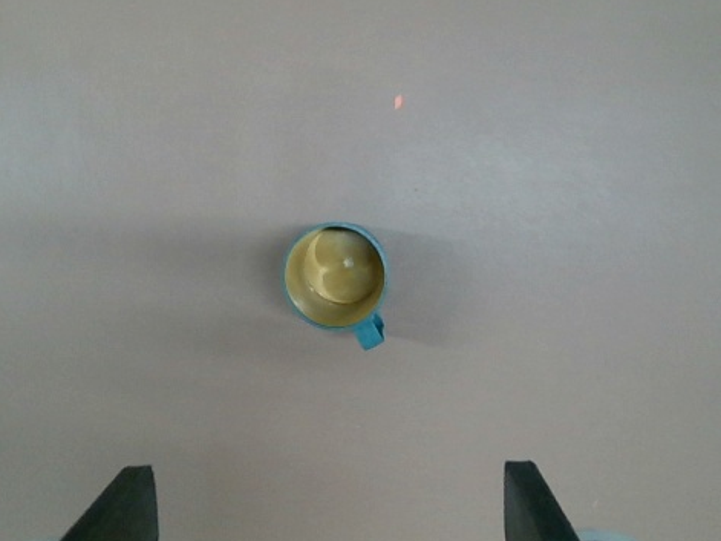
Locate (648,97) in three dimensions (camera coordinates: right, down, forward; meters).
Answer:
(0.252, -0.152, 0.509)

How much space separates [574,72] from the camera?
1.677 ft

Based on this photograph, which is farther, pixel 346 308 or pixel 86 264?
pixel 86 264

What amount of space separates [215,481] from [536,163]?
0.419 meters

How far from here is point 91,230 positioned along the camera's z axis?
1.805 feet

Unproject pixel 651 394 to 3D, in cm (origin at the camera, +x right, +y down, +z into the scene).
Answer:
(26.5, 11.3, 53.4)

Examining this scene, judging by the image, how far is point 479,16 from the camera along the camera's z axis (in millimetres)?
511

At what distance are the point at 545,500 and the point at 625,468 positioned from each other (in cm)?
48.0

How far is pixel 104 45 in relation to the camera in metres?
0.534

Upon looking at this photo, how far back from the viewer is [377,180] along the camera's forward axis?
531 mm

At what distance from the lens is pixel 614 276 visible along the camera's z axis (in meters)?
0.526

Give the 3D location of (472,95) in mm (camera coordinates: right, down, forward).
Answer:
(99, -154, 519)

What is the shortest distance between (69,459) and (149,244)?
0.223 m

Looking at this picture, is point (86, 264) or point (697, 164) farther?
point (86, 264)

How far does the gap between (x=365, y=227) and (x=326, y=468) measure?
0.228 m

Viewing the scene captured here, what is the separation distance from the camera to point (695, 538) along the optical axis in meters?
0.544

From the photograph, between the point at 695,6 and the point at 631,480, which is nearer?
the point at 695,6

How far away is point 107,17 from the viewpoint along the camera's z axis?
531 mm

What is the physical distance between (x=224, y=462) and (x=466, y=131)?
0.379 m

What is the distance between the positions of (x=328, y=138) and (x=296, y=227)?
0.278ft

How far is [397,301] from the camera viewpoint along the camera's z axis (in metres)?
0.540
